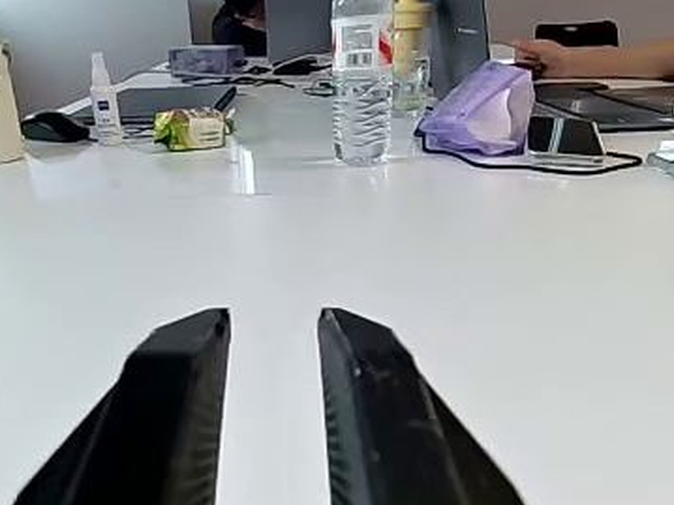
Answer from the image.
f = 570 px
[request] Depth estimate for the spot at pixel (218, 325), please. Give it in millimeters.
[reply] Close to 88 millimeters.
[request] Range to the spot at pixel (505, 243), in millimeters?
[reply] It's roughly 437 millimeters from the lens.
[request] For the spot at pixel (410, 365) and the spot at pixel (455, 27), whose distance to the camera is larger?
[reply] The spot at pixel (455, 27) is the farther one.
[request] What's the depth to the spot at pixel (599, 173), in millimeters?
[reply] It's 602 millimeters away.
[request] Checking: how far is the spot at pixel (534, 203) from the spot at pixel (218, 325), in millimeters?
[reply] Roughly 479 millimeters.
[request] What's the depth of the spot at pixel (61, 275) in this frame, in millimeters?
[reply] Looks like 391 millimeters.
